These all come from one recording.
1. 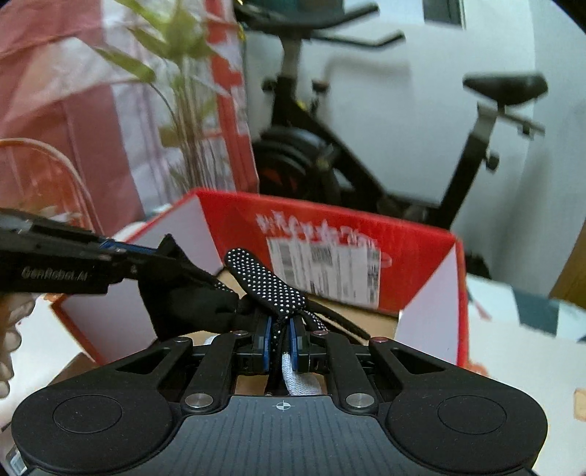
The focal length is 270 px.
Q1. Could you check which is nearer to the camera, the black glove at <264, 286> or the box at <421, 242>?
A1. Pretty sure it's the black glove.

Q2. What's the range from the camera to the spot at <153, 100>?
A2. 18.6 inches from the camera.

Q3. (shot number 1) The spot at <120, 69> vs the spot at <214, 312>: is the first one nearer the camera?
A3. no

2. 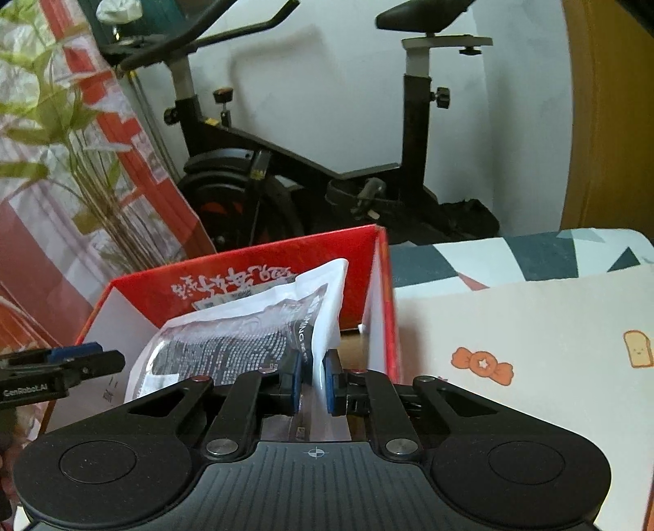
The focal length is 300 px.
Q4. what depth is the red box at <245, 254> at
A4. Approximately 9.6 inches.

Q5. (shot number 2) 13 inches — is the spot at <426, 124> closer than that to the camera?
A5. no

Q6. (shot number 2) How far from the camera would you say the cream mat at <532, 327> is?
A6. 9.4 inches.

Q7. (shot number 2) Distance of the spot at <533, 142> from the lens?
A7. I'd say 19.2 inches.

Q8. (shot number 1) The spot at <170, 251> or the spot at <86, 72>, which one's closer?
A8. The spot at <170, 251> sits closer.

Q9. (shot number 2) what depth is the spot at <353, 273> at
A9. Estimated at 9.5 inches.

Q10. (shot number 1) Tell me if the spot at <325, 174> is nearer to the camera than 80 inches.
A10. yes

